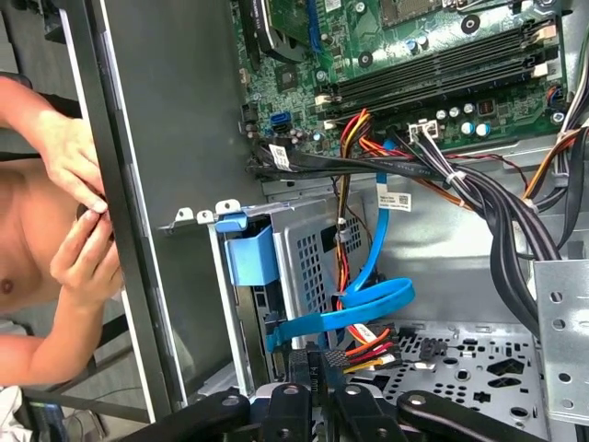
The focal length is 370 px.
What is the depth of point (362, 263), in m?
0.300
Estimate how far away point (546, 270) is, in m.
0.126
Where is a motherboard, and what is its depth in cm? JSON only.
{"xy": [469, 71], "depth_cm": 24.6}
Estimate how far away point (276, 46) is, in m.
0.255
